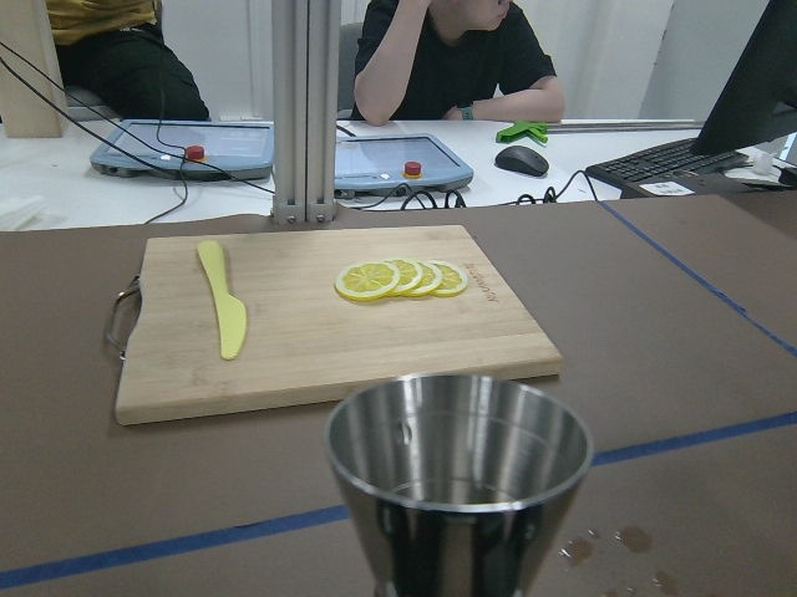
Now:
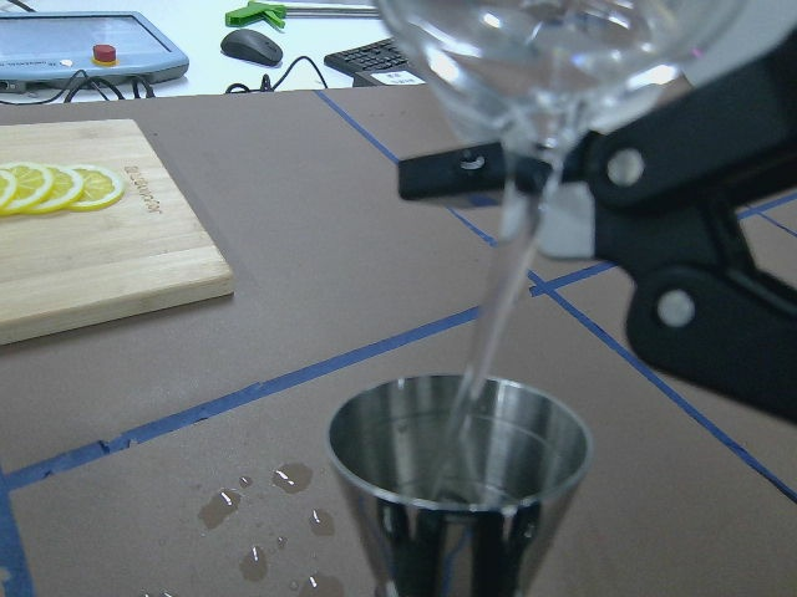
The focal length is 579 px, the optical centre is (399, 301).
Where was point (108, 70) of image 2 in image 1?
[414, 181]
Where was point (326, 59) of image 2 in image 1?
[588, 170]
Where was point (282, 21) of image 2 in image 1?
[544, 137]
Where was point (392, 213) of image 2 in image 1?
[686, 313]
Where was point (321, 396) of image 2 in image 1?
[649, 473]
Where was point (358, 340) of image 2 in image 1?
[674, 429]
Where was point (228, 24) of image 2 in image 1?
[499, 141]
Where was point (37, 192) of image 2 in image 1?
[413, 280]
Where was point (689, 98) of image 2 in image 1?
out of view
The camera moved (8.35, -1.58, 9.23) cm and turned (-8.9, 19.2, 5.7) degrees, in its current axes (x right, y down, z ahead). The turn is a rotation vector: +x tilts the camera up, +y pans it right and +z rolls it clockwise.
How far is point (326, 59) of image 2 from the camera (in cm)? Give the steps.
Same point in image 1: (588, 170)
Lens distortion: small
Without the rotation = (588, 170) rotated by (8.9, -19.2, -5.7) degrees = (373, 71)
Shift in x = 373 - 326 = 47 px
Pixels from centre = 373 - 399 = -26 px
Depth = (focal length * move right - pixels from centre * move ahead) / shift = (579 * 8.35 - (-26) * 9.23) / 47 = (4834.65 - (-239.98)) / 47 = 5074.63 / 47 = 108.0 cm
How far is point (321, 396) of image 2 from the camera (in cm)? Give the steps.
Same point in image 1: (649, 473)
Lens distortion: small
Without the rotation = (649, 473) rotated by (8.9, -19.2, -5.7) degrees = (447, 355)
Shift in x = 447 - 321 = 126 px
Pixels from centre = 447 - 399 = 48 px
Depth = (focal length * move right - pixels from centre * move ahead) / shift = (579 * 8.35 - 48 * 9.23) / 126 = (4834.65 - 443.04) / 126 = 4391.61 / 126 = 34.9 cm
